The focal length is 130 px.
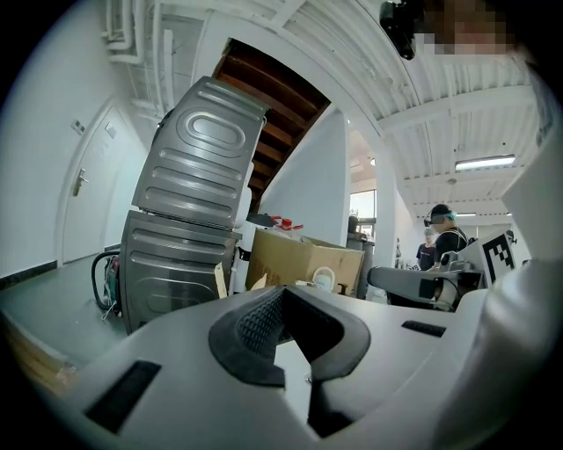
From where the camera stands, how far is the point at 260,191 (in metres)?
2.258

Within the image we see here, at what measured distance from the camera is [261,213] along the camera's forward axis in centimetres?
250.9

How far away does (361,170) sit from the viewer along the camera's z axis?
12.634 ft

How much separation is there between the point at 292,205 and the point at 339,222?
765 millimetres

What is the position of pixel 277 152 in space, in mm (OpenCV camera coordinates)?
(-73, -1009, 1819)

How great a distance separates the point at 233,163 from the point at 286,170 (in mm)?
1565

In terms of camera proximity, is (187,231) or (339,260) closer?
(187,231)

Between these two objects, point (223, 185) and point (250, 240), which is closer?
point (223, 185)

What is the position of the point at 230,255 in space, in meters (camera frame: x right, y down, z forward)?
(-0.250, 0.167, 0.609)

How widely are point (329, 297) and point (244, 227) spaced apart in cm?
134.0

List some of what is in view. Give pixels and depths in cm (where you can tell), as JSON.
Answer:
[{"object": "toothbrush packs", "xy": [221, 280], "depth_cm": 28.1}, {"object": "person", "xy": [442, 247]}]

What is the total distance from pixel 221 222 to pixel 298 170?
1.470 m

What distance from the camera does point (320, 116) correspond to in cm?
138.9

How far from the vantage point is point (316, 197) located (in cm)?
136.9

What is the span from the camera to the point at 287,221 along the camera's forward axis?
0.835m

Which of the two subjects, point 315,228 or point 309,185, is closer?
point 315,228

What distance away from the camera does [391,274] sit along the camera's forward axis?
0.392ft

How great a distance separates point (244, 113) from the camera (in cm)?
63.6
